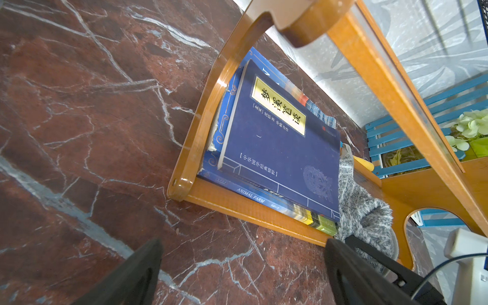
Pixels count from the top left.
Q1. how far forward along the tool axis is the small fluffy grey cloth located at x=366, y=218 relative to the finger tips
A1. Approx. 5.1 in.

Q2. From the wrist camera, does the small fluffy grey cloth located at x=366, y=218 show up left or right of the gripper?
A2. Right.

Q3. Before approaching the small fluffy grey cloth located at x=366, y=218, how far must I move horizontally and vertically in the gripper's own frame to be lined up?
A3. Right: 7.6 in, down: 4.7 in.

